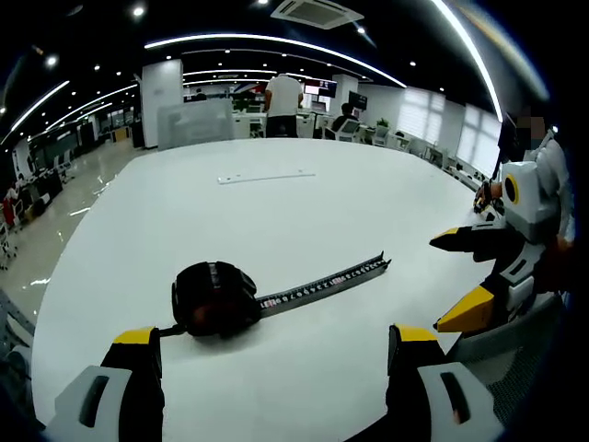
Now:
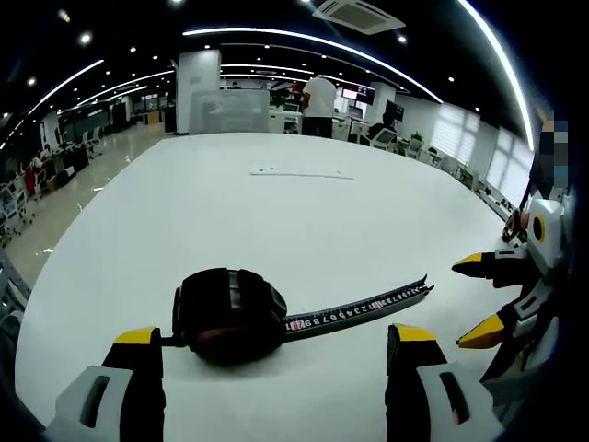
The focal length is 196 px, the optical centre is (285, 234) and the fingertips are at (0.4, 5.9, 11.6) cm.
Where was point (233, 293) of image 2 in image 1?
[213, 278]
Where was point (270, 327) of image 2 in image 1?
[245, 302]
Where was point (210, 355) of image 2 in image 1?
[202, 337]
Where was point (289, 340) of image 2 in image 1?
[264, 316]
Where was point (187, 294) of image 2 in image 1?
[181, 284]
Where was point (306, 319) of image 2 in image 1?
[277, 297]
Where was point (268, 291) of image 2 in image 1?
[238, 274]
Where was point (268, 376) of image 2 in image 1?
[250, 348]
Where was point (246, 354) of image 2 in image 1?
[230, 331]
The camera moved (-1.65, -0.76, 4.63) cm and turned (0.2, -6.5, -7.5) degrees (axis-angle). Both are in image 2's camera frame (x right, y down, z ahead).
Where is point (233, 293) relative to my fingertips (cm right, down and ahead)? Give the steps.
Same point in image 1: (213, 278)
Lens distortion: small
Corrected for the turn = (213, 278) rotated by (-0.2, 6.5, 7.5) degrees = (232, 269)
Parallax in y = 269 − 293 = -24 px
Pixels from centre = 269 − 234 = 35 px
Depth = (focal length × move down − pixels from centre × move ahead) ÷ parallax = (196 × (-0.76) − 35 × 4.63) ÷ (-24) = (-148.96 − 162.05) ÷ (-24) = -311.01 ÷ (-24) = 13.0 cm
Right of the camera ≈ -3.7 cm
Down from the camera ≈ 4.1 cm
From the fingertips = (right, down, depth) − fingertips = (-3.7, 4.1, 13.0) − (0.4, 5.9, 11.6) = (-4.1, -1.8, 1.4) cm
Between the fingers? maybe
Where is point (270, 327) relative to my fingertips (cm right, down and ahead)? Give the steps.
Same point in image 1: (245, 302)
Lens distortion: too large to triangulate
Depth ≈ 13.5 cm
Right of the camera ≈ -1.1 cm
Down from the camera ≈ 7.0 cm
From the fingertips = (right, down, depth) − fingertips = (-1.1, 7.0, 13.5) − (0.4, 5.9, 11.6) = (-1.5, 1.1, 1.9) cm
Between the fingers? no
